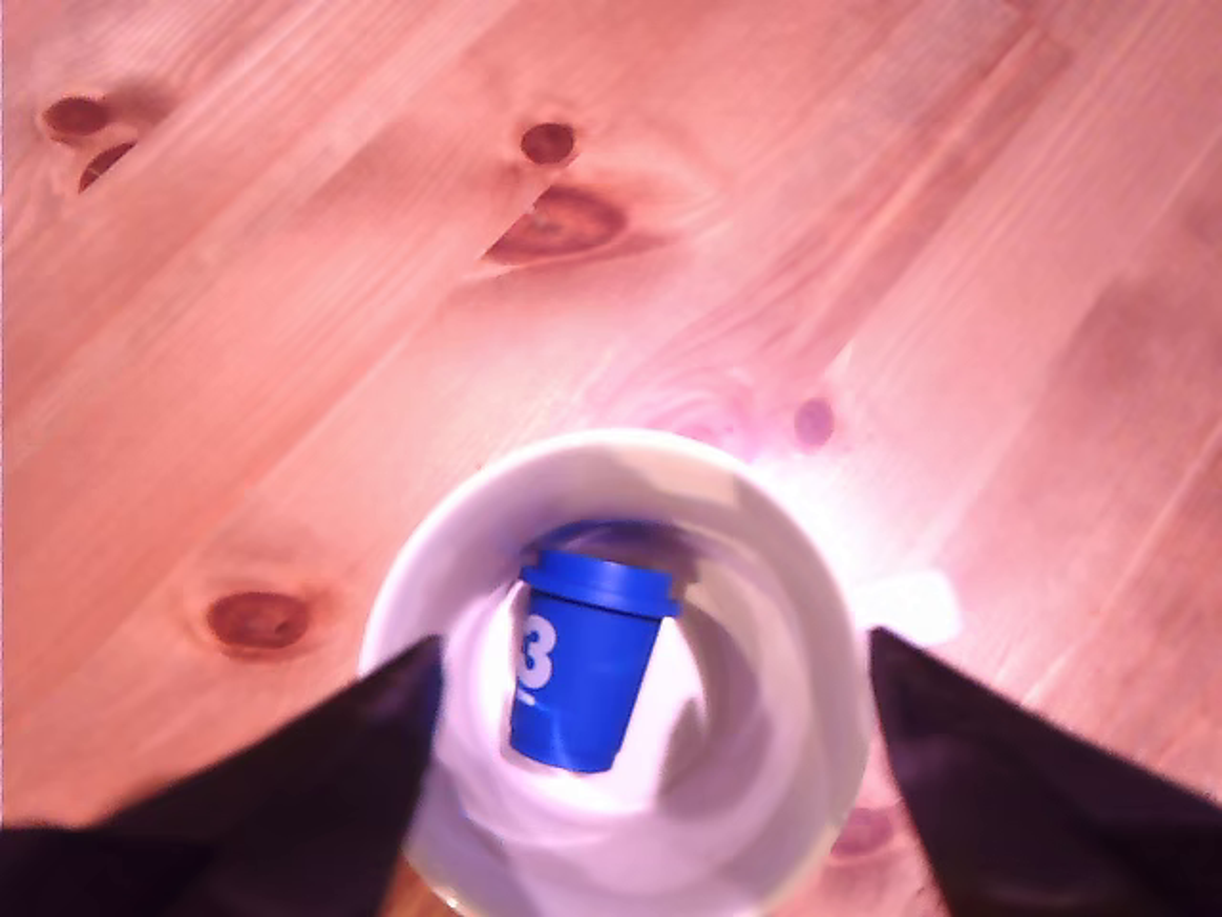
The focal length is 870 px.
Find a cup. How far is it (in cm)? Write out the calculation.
Position in the image: (596, 612)
Opposite edges: (562, 767), (607, 561)
Span in pixels = sqrt((607 - 562)^2 + (767 - 561)^2) = 211 px
Actual span: about 4.6 cm
Distance from the camera = focal length * actual span / span in pixels = 870 * 4.6 / 211 = 19.0 cm
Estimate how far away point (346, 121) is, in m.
0.245
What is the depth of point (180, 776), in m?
0.202
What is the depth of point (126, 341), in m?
0.226
